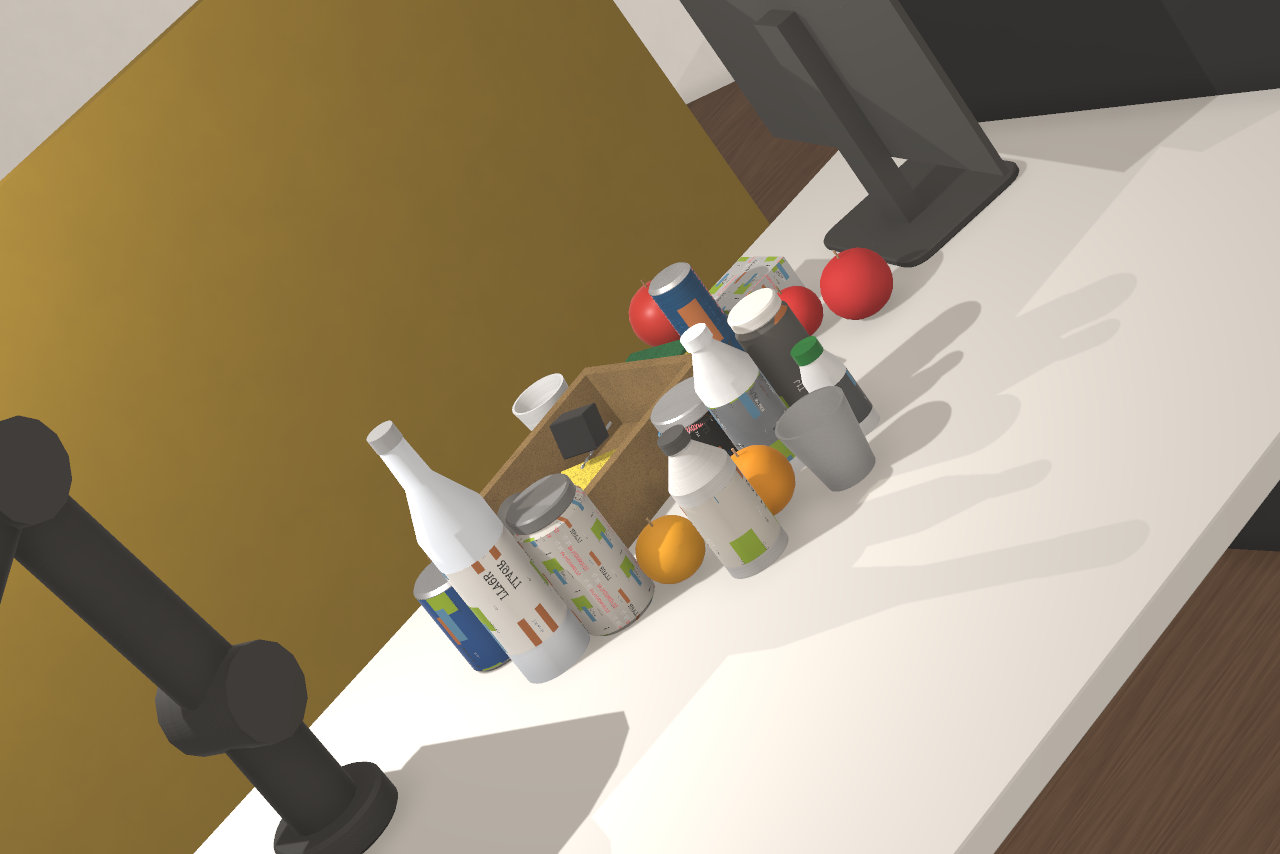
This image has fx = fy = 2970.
Operator: Give me the range from the camera to the bottle seen at (721, 504). (in m)
Robot: Depth: 2.79 metres.
Operator: How far is the monitor seen at (864, 111) from me, looking through this camera? (in m)
Robot: Its depth is about 3.17 metres.
Operator: What distance is the jar seen at (580, 555) from the camera at? (in m)
Robot: 2.85 metres, roughly.
Operator: Please tell me the depth of the spot at (336, 665) as seen from the camera. (in m)
Robot: It's 3.49 metres away.
Operator: Tell me the distance from the viewpoint to the spot at (916, 262). (in m)
Robot: The spot at (916, 262) sits about 3.15 metres away.
Operator: Estimate the camera's range to the spot at (627, 236). (in m)
Robot: The depth is 3.72 metres.
